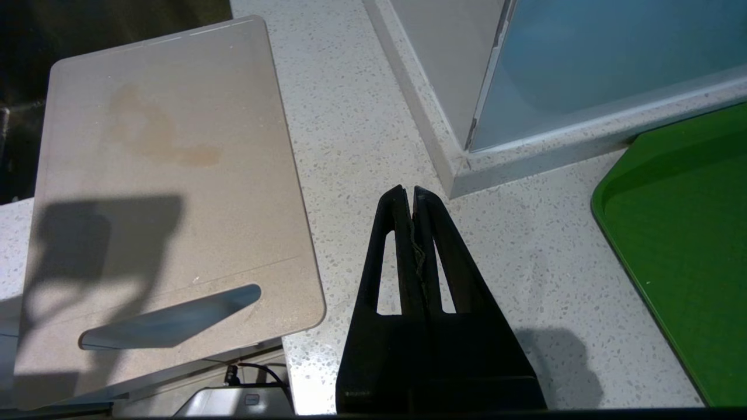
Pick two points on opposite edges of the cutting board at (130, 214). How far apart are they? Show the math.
Actual size ≈ 27.3 cm
Opposite edges: (30, 236), (298, 179)
Size in pixels = √((298 − 30)² + (236 − 179)²) = 274 px
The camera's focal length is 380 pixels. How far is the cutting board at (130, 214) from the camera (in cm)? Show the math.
Depth = focal length × actual size / size in pixels = 380 × 27.3 / 274 = 37.9 cm
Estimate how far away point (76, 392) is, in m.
0.314
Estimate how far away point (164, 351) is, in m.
0.324
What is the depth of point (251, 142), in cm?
40.8
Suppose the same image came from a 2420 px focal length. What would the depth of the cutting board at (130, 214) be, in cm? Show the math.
Depth = focal length × actual size / size in pixels = 2420 × 27.3 / 274 = 241.1 cm
